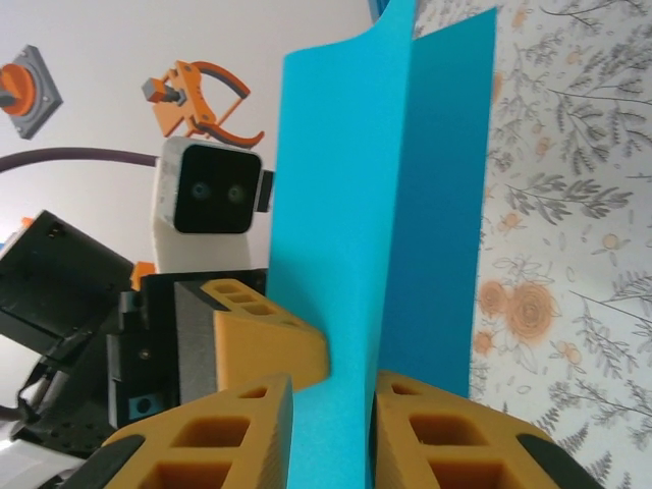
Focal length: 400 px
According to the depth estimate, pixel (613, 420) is 23.1 centimeters from the camera.
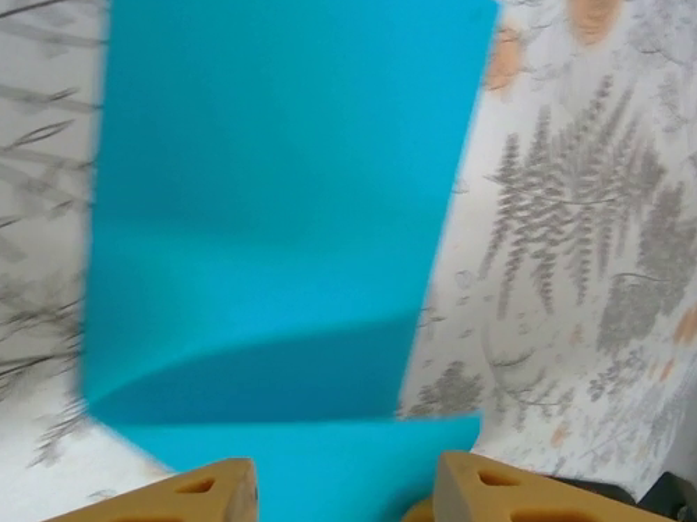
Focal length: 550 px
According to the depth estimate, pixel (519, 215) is 19.6 centimeters from the camera.
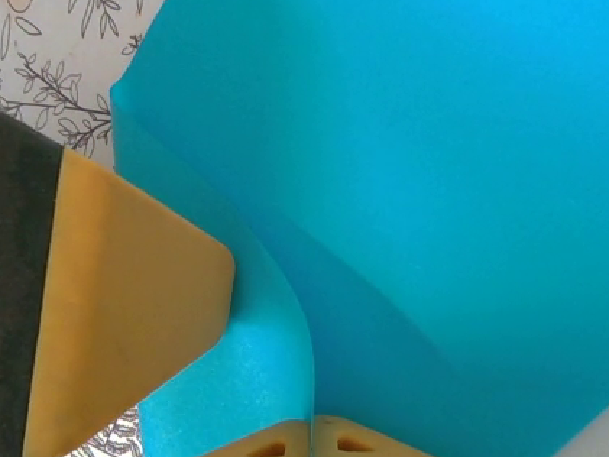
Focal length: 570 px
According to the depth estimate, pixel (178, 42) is 10.5 centimeters from the camera.
